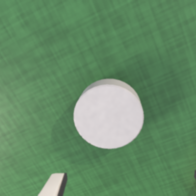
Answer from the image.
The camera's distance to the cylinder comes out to 0.172 m.
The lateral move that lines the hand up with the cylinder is 0.010 m left.
